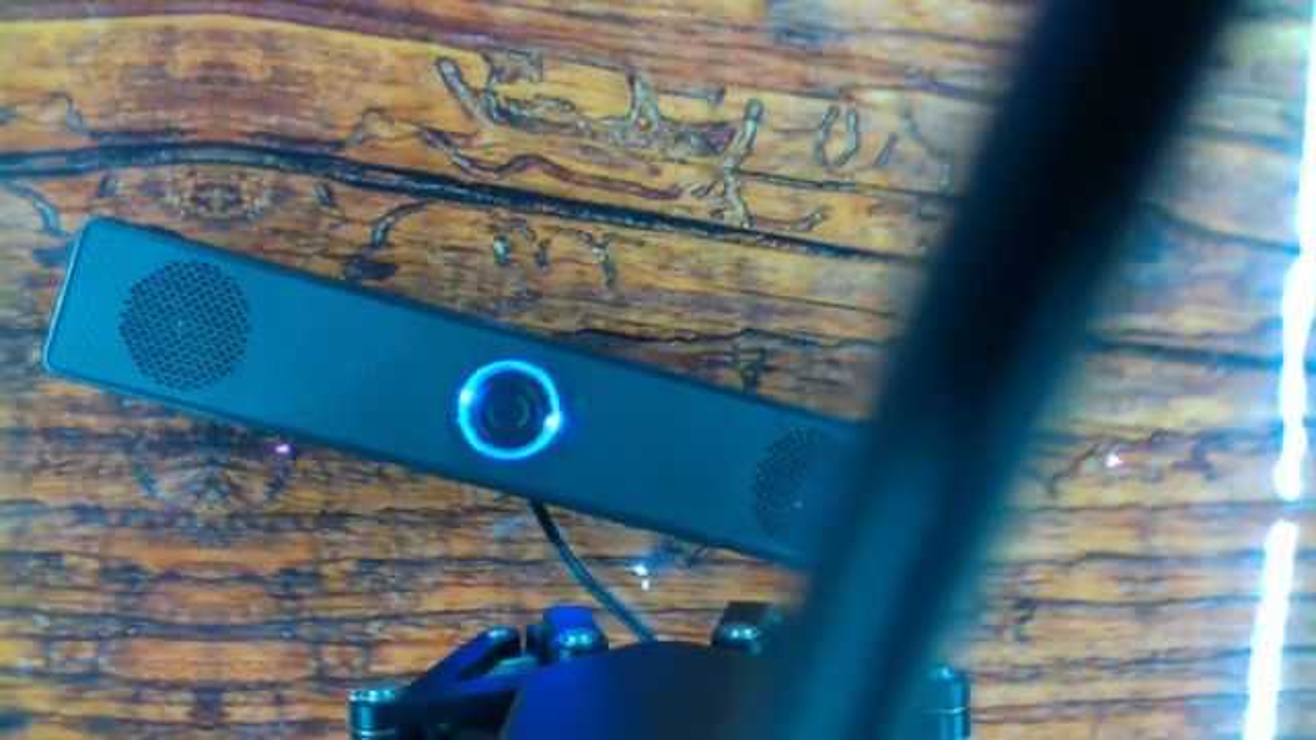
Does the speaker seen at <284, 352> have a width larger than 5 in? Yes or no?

No.

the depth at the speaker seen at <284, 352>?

327 mm.

